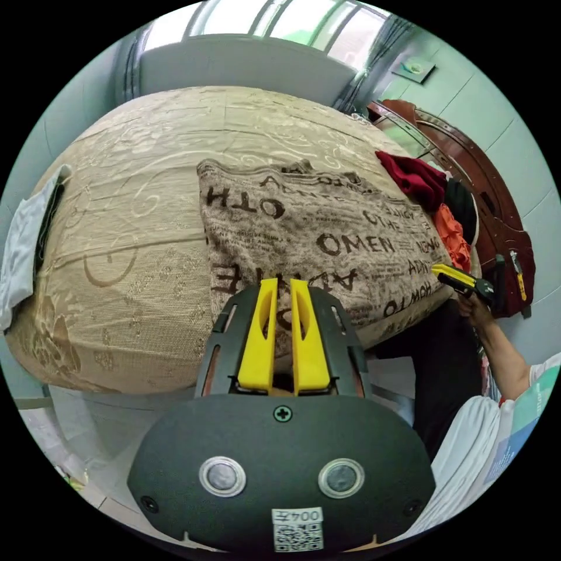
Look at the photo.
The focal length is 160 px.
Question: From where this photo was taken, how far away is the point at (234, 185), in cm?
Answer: That's 20.4 centimeters.

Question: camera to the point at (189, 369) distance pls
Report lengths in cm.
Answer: I'd estimate 15.7 centimeters.

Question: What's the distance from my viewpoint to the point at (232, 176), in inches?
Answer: Approximately 8.4 inches.

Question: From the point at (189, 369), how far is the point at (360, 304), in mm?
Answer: Looks like 223 millimeters.

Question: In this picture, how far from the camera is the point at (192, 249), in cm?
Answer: The depth is 19.1 centimeters.

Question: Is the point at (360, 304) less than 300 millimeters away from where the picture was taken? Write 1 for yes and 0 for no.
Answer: 1

